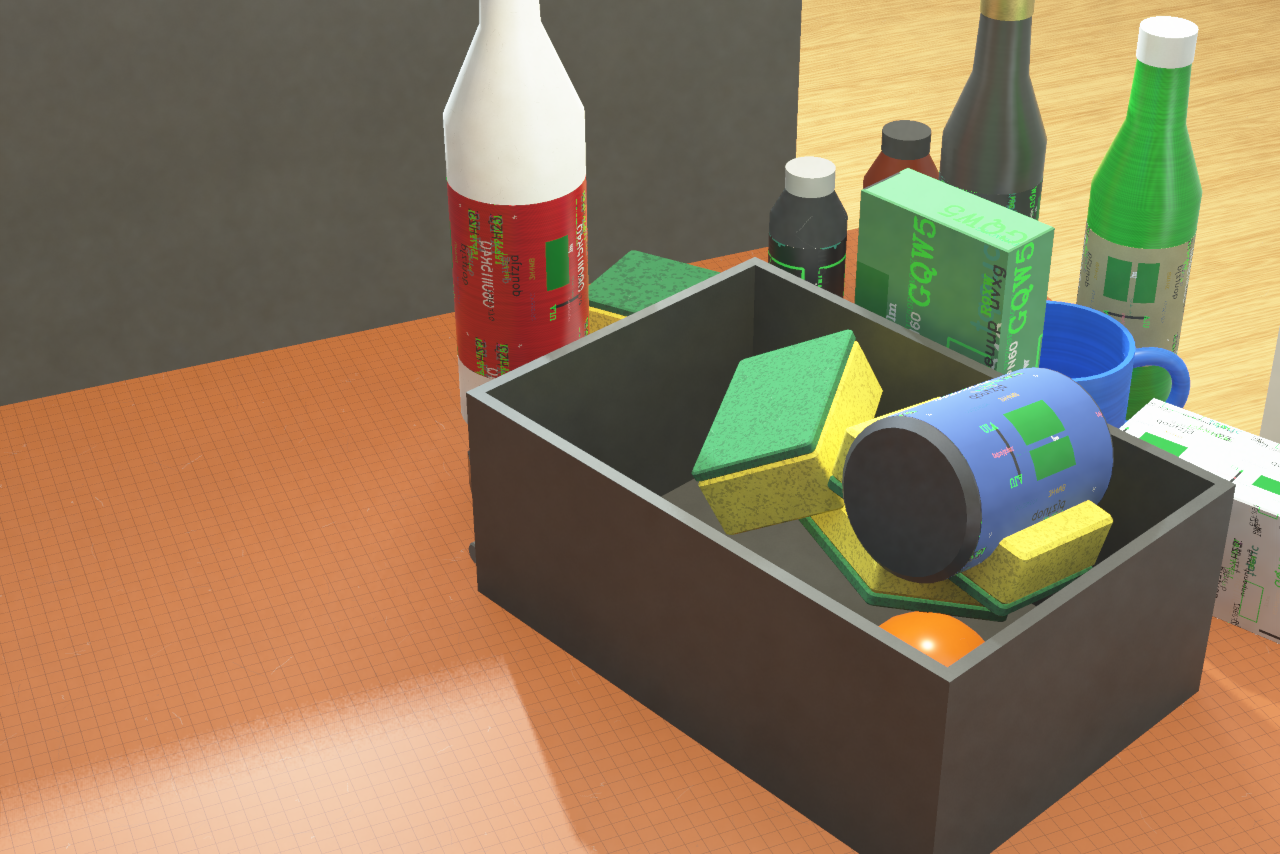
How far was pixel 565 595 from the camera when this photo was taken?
3.290ft

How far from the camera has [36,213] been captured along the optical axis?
56.10 inches

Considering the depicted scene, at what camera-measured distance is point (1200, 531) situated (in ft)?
3.030

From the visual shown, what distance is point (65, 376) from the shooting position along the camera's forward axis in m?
1.495

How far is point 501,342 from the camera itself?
1148mm

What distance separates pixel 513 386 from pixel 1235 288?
1854 millimetres

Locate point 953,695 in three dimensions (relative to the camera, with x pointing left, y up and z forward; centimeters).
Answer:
(-12.4, -10.6, 82.2)

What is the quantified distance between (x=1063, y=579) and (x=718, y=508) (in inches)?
6.49

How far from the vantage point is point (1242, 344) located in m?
2.545

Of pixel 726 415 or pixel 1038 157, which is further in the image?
pixel 1038 157

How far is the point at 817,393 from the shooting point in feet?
3.215

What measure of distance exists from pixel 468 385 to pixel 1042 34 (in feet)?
7.913

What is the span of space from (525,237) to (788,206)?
0.202m

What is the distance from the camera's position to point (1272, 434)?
1672mm

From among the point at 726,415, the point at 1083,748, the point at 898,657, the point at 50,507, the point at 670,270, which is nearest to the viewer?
the point at 898,657

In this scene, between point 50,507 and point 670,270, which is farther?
point 670,270

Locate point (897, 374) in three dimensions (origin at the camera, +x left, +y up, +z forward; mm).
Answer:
(-131, 27, 1057)
